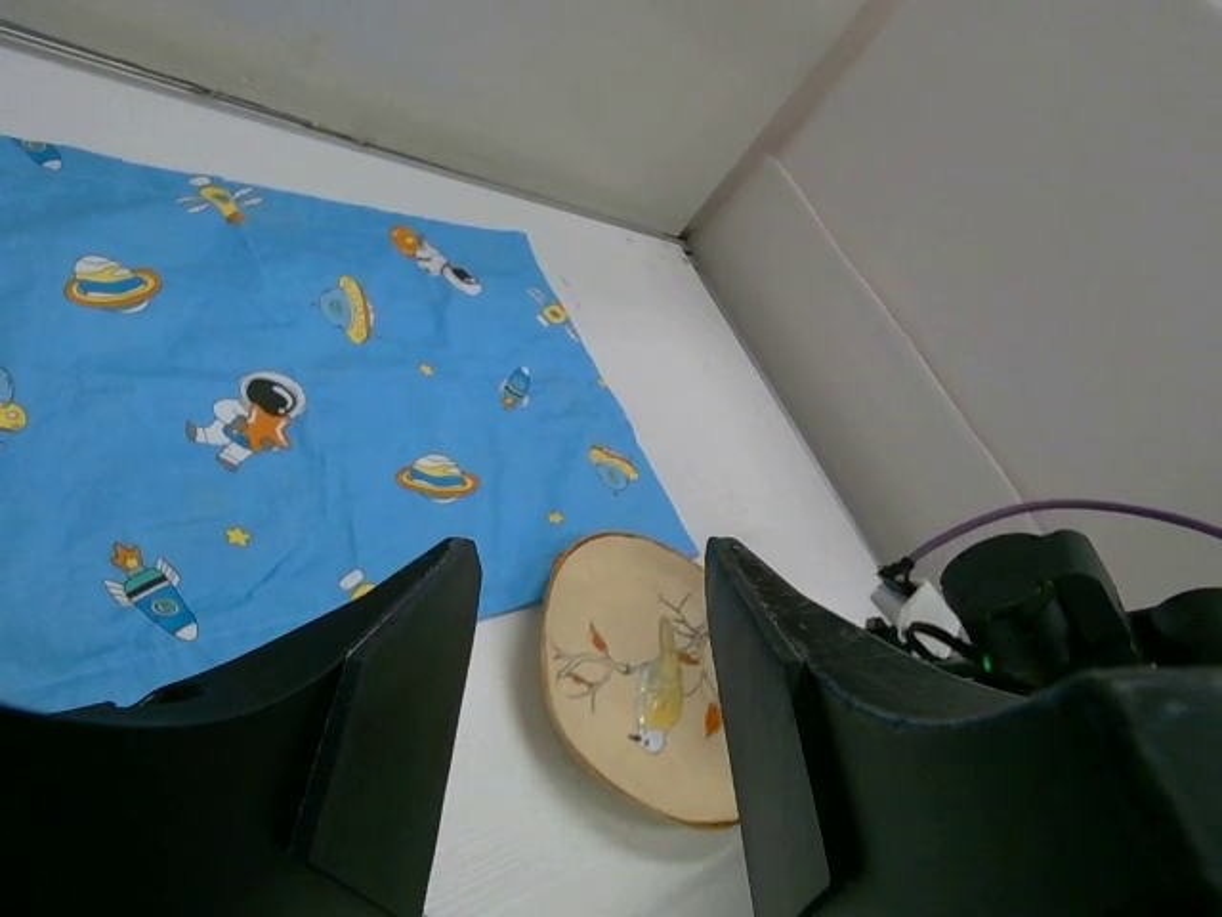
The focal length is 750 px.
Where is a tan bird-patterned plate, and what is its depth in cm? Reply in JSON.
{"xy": [631, 682], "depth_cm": 47.8}
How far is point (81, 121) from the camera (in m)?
0.478
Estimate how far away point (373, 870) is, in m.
0.088
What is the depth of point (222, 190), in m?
0.515
